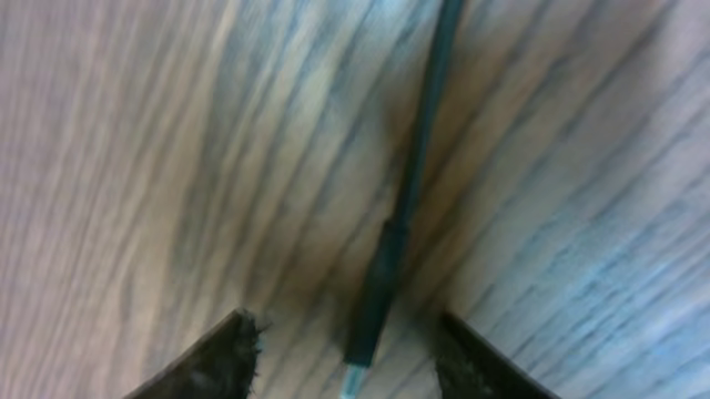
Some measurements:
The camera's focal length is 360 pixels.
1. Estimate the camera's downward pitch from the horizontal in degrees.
69
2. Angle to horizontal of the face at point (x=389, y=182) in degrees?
0
